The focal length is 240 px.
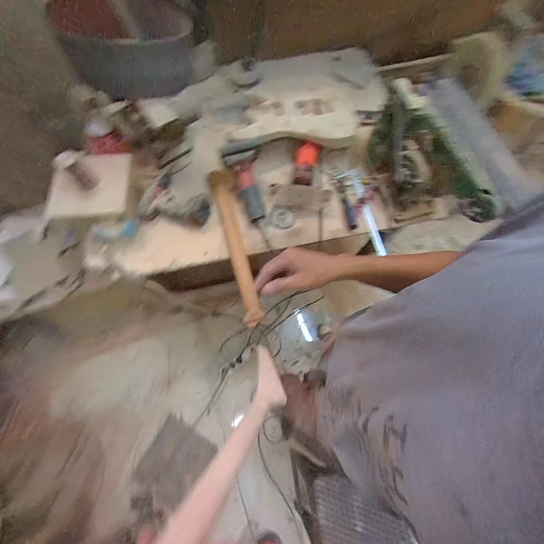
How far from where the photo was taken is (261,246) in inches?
29.60

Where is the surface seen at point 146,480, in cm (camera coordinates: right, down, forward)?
(-58.5, 97.1, 112.7)

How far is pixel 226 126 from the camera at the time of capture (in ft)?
2.78

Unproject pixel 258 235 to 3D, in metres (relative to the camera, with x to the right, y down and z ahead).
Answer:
(-0.042, -0.114, 0.761)

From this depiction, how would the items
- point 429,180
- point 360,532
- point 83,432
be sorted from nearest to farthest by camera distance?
point 429,180
point 360,532
point 83,432

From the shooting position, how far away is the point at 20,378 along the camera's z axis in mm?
1158

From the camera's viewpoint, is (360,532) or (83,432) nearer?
(360,532)

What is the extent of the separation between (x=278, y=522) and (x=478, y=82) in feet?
6.82

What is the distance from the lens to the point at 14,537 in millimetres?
881

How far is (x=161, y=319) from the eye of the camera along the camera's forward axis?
1422mm

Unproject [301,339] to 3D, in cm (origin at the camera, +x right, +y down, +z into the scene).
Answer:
(16.2, 37.3, 134.3)

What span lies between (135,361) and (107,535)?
69.8cm

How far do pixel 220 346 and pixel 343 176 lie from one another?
1.05m

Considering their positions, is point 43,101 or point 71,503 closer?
point 43,101

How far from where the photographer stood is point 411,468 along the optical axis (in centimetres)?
19.5

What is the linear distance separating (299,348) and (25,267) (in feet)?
4.48

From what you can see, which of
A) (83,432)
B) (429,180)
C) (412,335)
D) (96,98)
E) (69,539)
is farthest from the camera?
(83,432)

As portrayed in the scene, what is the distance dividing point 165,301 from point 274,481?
107.9cm

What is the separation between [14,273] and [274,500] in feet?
5.15

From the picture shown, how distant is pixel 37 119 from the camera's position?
891mm

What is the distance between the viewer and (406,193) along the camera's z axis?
0.75 meters

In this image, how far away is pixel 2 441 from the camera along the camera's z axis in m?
1.02

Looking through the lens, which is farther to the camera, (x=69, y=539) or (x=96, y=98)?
(x=69, y=539)
